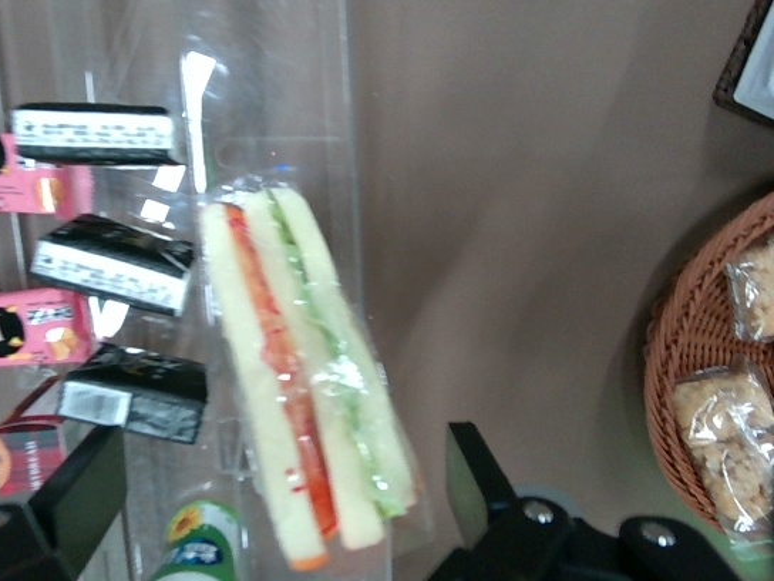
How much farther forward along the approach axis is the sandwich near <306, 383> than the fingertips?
Approx. 4.0 cm.
